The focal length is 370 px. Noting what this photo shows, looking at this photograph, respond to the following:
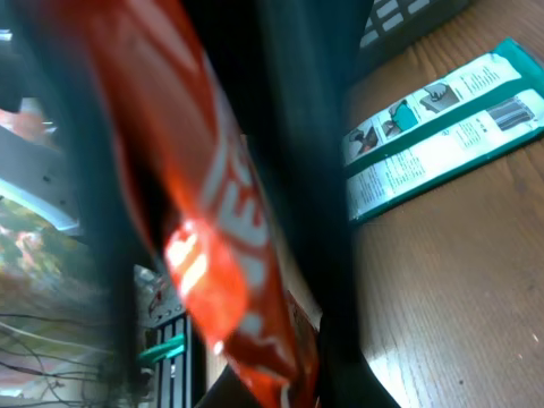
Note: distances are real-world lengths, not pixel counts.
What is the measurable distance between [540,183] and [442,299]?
0.14 m

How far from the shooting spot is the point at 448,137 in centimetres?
37.1

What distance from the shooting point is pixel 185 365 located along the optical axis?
0.44 m

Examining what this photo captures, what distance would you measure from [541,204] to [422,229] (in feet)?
0.34

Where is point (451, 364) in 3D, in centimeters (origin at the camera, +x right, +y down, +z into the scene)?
(14.5, 12.9, 28.8)

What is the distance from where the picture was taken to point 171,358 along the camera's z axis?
1.490 feet

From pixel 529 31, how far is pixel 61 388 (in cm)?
203.8

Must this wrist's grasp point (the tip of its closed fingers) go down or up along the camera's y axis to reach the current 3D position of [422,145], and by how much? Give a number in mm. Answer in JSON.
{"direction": "up", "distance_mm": 97}

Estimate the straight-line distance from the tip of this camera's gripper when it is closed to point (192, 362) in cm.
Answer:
38.3

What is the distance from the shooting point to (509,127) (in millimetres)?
336

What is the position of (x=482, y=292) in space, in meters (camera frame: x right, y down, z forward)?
(0.177, 0.075, 0.299)

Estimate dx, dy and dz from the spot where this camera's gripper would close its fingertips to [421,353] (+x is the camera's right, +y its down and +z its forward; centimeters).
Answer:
(12.2, 9.2, 21.1)

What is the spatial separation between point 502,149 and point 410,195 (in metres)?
0.10

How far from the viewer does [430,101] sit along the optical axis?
408mm

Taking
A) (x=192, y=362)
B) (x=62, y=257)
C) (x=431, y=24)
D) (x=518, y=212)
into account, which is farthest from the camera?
(x=62, y=257)

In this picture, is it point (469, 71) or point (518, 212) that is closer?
point (518, 212)

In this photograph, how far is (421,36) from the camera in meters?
0.49

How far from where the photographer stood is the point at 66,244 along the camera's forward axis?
1376mm

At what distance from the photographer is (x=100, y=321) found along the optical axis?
172.7 centimetres

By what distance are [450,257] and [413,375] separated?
10.9cm

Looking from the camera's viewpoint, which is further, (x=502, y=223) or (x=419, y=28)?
(x=419, y=28)

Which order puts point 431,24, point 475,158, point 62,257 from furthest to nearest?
point 62,257
point 431,24
point 475,158

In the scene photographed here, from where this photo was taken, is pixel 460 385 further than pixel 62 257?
No

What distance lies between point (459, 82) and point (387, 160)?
0.392ft

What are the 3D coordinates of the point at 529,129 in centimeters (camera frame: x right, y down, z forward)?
(23.8, -6.9, 32.4)

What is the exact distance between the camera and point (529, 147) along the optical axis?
0.33 metres

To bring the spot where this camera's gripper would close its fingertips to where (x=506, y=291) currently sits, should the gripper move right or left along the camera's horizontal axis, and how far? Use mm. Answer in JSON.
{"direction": "right", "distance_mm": 187}
